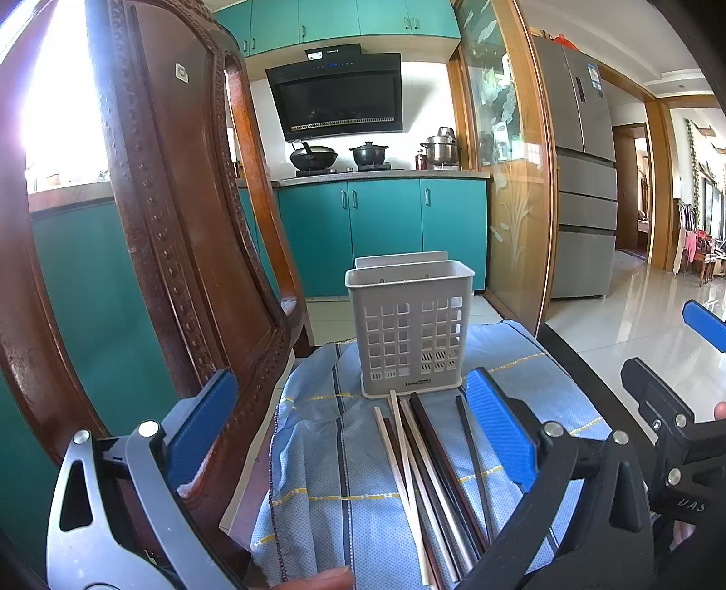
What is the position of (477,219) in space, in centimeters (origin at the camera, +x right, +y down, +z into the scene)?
(76.5, -44.8, 152.9)

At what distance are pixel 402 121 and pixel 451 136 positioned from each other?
0.373 metres

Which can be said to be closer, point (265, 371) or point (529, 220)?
point (265, 371)

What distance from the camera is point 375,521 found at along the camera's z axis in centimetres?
17.7

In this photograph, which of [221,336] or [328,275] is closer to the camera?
[221,336]

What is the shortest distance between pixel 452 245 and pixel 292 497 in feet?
5.338

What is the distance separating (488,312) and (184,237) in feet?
5.246

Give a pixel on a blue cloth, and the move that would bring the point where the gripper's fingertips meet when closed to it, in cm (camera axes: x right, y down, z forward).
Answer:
(318,459), offset (-3.4, 13.5, 11.9)

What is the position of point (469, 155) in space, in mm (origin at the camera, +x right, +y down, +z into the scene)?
(844, -985, 1695)

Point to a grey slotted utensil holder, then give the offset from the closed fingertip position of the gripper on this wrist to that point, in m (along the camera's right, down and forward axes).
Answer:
(411, 325), offset (0.067, 0.001, 0.176)

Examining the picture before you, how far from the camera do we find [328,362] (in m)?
0.406

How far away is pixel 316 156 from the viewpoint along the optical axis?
1.601 metres

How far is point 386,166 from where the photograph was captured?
165.9cm

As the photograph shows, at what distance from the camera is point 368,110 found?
1669mm

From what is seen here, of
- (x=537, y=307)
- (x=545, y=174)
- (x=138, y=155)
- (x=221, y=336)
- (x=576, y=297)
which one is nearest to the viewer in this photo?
(x=138, y=155)

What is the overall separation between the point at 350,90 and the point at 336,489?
6.692ft

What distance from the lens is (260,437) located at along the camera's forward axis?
0.277m

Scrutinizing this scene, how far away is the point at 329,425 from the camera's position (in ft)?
0.964

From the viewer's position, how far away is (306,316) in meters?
0.455

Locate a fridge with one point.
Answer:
(586, 191)
